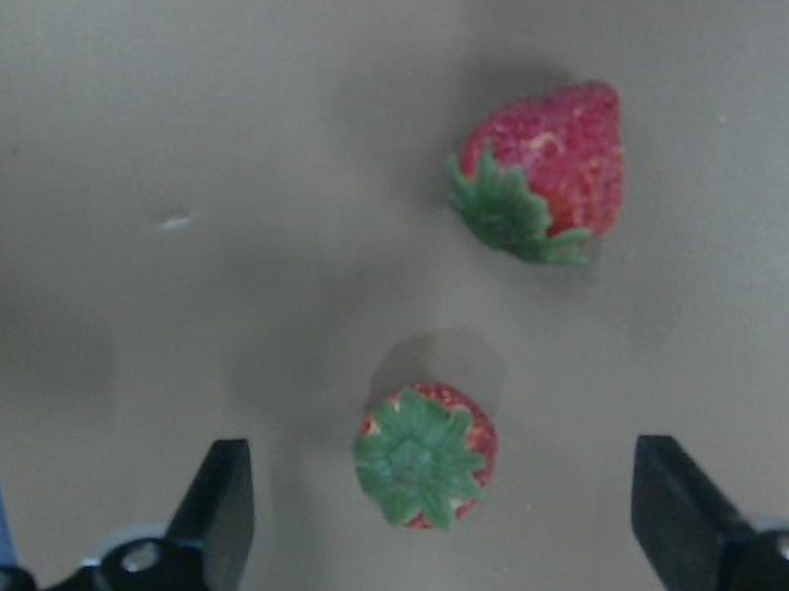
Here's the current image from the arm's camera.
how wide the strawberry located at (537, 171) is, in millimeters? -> 30
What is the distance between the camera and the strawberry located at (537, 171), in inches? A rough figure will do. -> 5
